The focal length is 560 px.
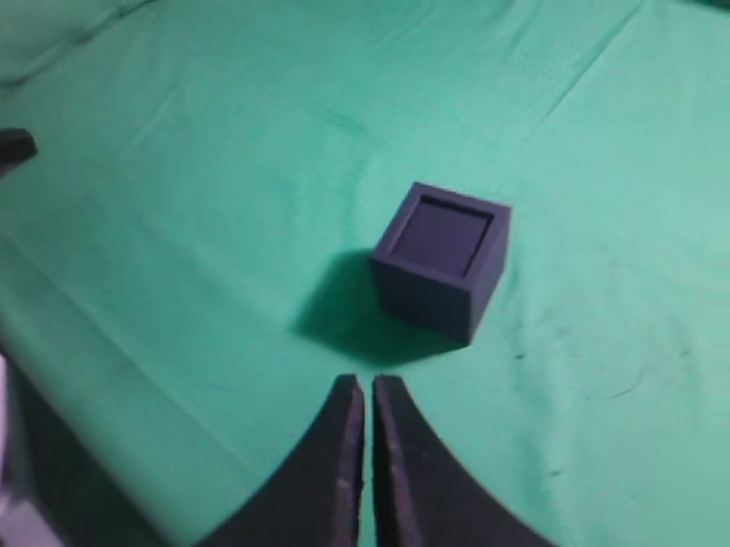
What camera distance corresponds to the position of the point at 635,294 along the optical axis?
1.489 ft

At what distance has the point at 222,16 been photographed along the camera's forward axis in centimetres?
79.2

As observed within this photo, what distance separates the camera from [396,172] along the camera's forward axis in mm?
568

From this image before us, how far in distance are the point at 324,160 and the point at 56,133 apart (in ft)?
1.134

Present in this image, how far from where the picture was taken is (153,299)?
516mm

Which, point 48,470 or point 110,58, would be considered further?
point 110,58

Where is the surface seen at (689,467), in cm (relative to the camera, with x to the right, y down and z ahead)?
(21.4, 14.3, 37.5)

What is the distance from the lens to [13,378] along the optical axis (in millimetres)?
490

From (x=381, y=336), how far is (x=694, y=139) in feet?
1.169

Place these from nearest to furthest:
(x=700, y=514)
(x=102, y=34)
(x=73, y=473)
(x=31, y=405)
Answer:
(x=700, y=514), (x=73, y=473), (x=31, y=405), (x=102, y=34)

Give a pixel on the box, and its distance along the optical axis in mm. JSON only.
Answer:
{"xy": [428, 299], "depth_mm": 418}

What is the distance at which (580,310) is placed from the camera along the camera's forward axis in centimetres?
45.2

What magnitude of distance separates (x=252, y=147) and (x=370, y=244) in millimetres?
199

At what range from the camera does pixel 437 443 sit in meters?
0.089

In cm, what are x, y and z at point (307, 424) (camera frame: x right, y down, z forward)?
(-4.6, 13.0, 42.6)

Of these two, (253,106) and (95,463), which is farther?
(253,106)

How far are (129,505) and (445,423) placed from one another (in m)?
0.240

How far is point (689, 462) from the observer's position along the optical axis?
0.377m
